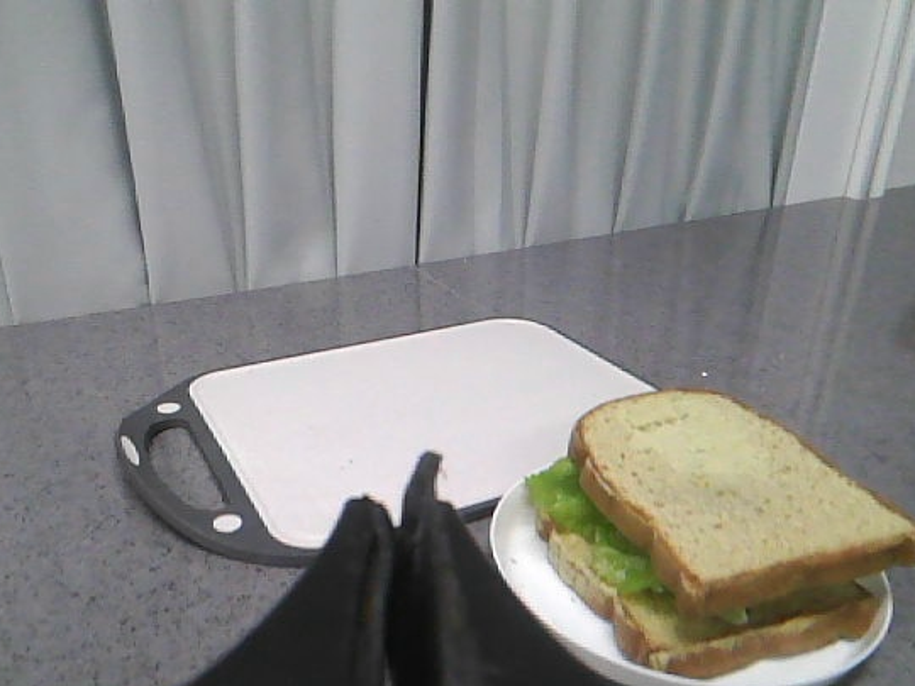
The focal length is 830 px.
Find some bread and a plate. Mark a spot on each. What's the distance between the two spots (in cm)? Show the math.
Bread: at (743, 517), depth ≈ 35.9 cm
Plate: at (766, 681), depth ≈ 34.8 cm
Offset in the image plane ≈ 6.6 cm
Depth offset = 35.9 - 34.8 = 1.1 cm
Distance = √(offset in the image plane² + depth offset²) = √(6.6² + 1.1²) = 6.7 cm
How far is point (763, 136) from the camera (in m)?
1.04
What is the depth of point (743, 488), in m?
0.38
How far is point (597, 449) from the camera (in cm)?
40.4
